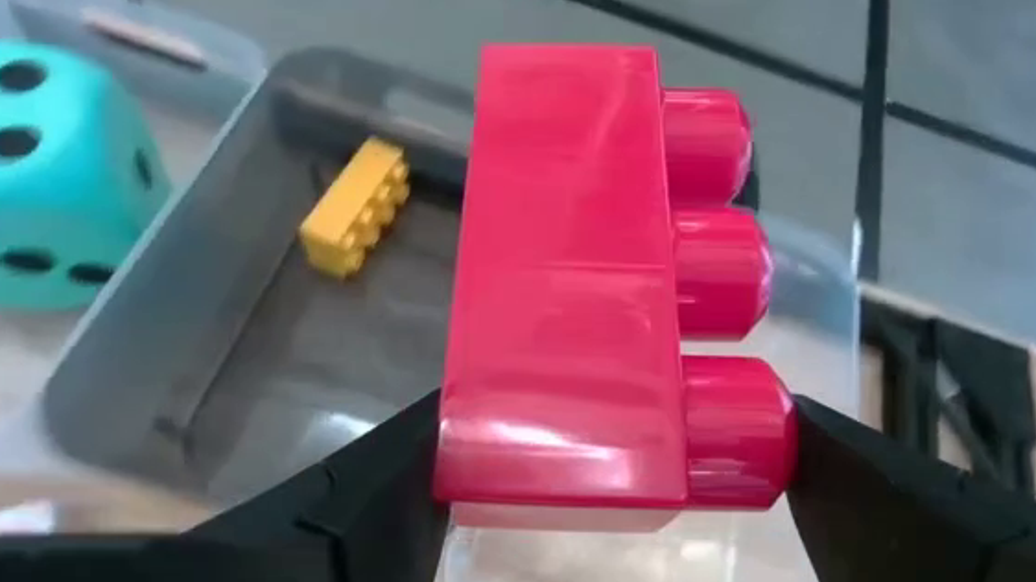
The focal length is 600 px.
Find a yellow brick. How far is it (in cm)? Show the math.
Location: (356, 205)
Edges: (315, 268), (399, 145)
Size in the image = sqrt((399 - 315)^2 + (268 - 145)^2) = 149 px
True size ≈ 7.5 cm
Depth = focal length * true size / size in the image = 600 * 7.5 / 149 = 30.2 cm
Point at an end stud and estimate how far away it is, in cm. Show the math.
Location: (738, 422)
Edges: (738, 358), (743, 509)
Size in the image = sqrt((743 - 738)^2 + (509 - 358)^2) = 151 px
True size ≈ 2.4 cm
Depth = focal length * true size / size in the image = 600 * 2.4 / 151 = 9.5 cm
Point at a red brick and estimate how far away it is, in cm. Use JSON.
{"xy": [572, 273], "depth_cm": 10.0}
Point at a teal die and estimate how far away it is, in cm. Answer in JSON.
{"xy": [39, 183], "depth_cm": 21.2}
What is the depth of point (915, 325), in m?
0.336
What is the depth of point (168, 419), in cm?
25.2
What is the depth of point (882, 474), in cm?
7.4
